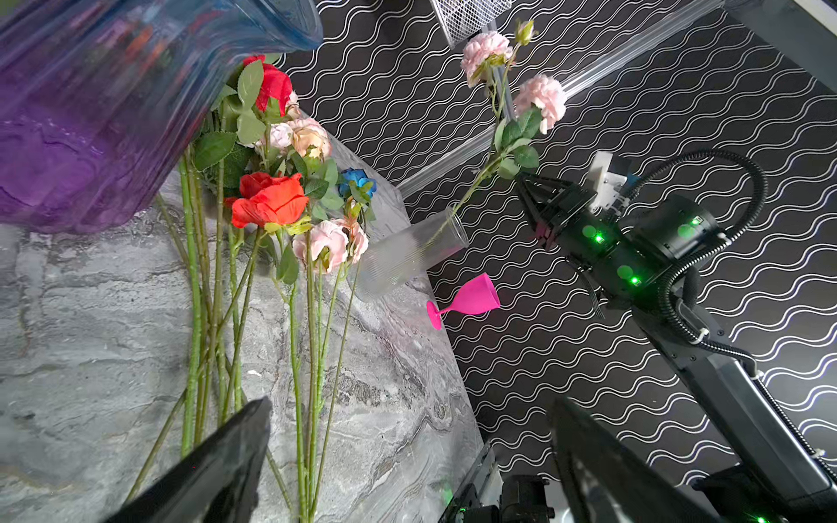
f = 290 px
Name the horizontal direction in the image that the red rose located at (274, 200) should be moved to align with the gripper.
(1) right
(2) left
1
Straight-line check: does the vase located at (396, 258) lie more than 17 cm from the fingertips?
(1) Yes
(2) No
1
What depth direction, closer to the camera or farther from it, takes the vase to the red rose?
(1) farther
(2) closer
2
